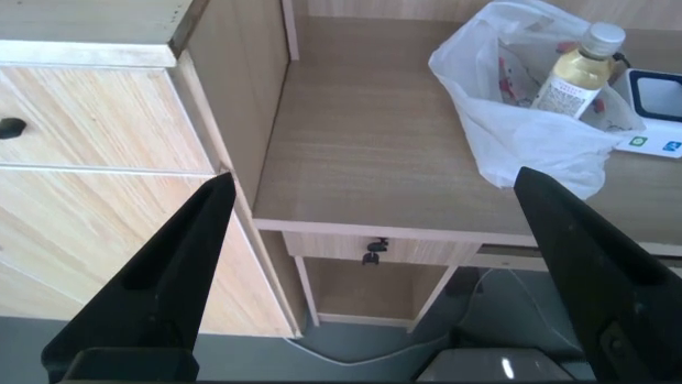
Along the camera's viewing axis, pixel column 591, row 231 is nine centimetres out.
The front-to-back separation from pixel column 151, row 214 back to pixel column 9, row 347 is sixty-one centimetres.
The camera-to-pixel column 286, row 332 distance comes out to ninety-one centimetres.
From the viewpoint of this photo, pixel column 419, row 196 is forty-eight centimetres away.
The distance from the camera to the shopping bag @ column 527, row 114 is forty-four centimetres.
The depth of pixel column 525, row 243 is forty-six centimetres.
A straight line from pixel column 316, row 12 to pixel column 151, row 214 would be forty-nine centimetres long.
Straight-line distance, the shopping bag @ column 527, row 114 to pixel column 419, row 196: sixteen centimetres.
